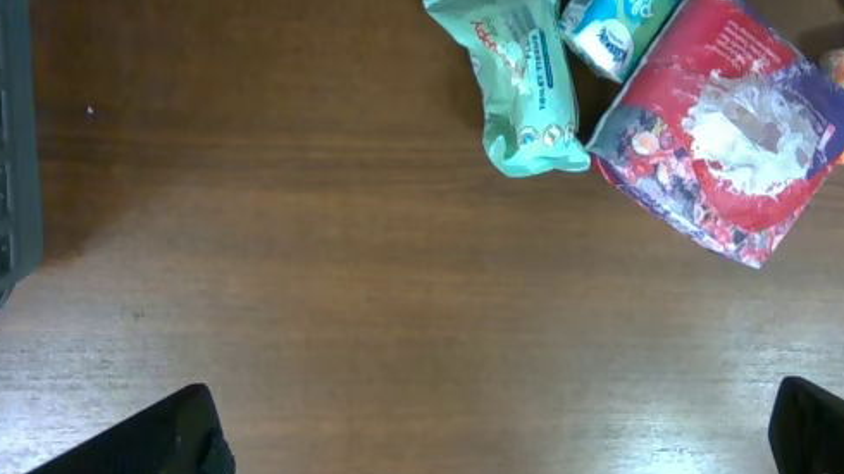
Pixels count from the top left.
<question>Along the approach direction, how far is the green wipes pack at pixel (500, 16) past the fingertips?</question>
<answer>About 259 mm.</answer>
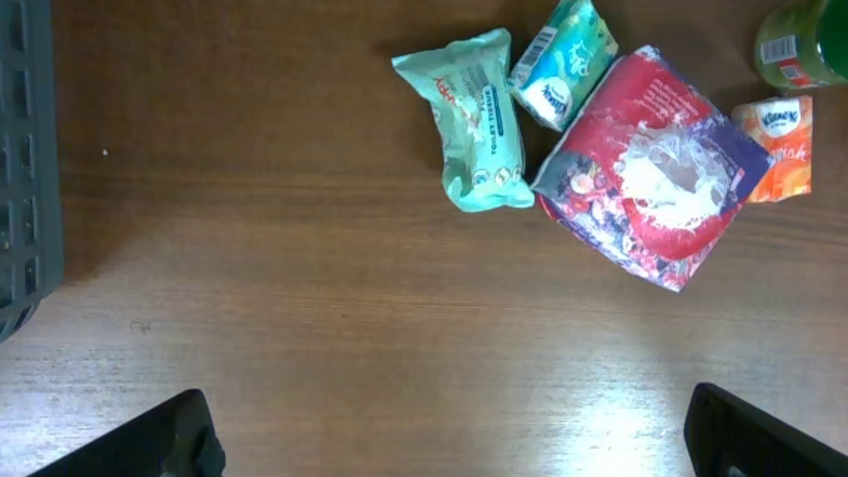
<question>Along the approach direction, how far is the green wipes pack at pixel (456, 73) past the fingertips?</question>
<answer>About 259 mm.</answer>
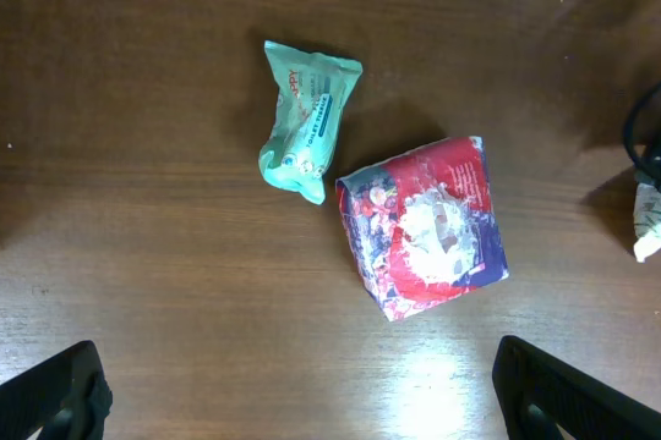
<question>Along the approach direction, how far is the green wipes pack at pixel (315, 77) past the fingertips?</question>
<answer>About 260 mm.</answer>
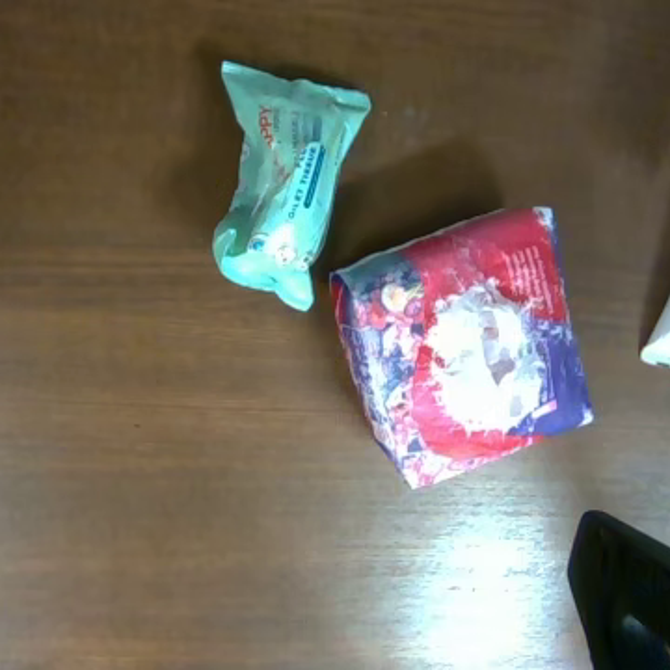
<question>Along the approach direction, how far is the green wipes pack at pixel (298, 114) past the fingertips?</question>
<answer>About 261 mm.</answer>
